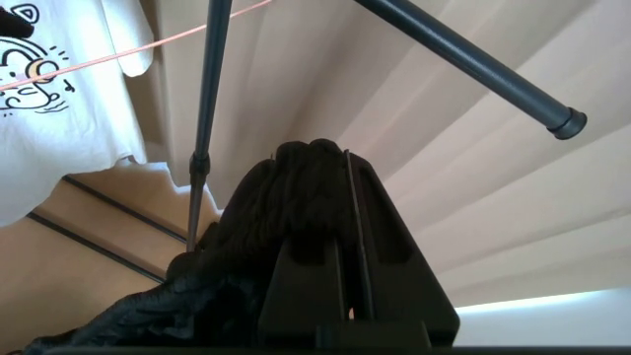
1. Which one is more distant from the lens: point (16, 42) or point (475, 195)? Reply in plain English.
Comparing point (475, 195) and point (16, 42), the more distant object is point (475, 195).
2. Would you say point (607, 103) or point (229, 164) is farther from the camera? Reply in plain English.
Comparing point (607, 103) with point (229, 164), the object at greater depth is point (229, 164).
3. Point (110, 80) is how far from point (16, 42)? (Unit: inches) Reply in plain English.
A straight line from point (16, 42) to point (110, 80) would be 6.7 inches long.
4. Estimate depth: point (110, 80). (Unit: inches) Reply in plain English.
Along the camera's viewing axis, point (110, 80) is 27.6 inches out.
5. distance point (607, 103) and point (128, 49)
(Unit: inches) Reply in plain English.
As the crow flies, point (607, 103) to point (128, 49) is 33.5 inches.
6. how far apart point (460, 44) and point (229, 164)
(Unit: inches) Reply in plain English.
Point (460, 44) and point (229, 164) are 36.3 inches apart.
